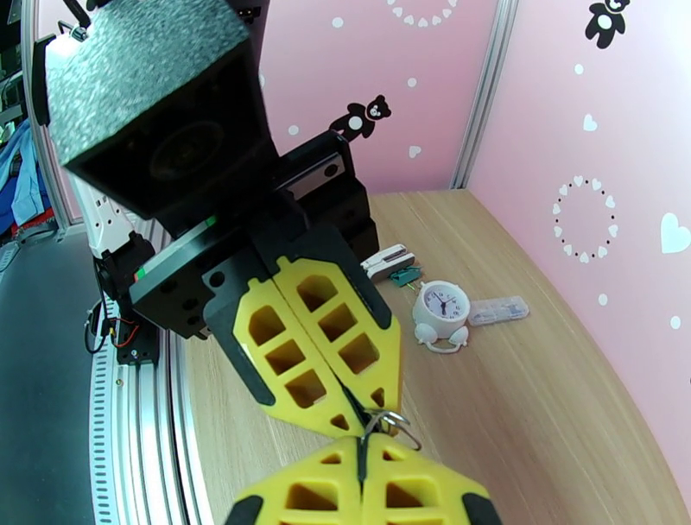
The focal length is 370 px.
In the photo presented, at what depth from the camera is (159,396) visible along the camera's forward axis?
41.1cm

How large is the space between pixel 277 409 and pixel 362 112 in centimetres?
76.6

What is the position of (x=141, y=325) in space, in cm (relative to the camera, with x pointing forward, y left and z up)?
(46.6, 32.7, -8.1)

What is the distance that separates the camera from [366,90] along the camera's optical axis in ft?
2.38

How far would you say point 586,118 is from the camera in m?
0.55

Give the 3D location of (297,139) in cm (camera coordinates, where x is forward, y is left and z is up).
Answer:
(74.8, 13.4, 28.7)

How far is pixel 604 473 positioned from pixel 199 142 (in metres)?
0.62

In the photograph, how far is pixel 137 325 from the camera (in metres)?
0.46

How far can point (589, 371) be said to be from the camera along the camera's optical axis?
1.743 feet

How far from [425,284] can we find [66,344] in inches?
23.91

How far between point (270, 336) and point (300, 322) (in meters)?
0.01

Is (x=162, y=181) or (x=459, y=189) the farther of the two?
(x=459, y=189)

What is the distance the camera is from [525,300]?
2.105ft

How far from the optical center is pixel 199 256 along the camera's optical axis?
0.396ft

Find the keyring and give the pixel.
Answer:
(391, 424)

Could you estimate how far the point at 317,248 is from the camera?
0.390 ft

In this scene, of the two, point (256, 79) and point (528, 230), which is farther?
point (528, 230)

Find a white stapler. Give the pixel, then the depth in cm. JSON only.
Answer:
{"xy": [391, 262], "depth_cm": 62.6}

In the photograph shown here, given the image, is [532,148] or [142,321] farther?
[532,148]

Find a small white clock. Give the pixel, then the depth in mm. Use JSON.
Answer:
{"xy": [440, 311], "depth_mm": 561}
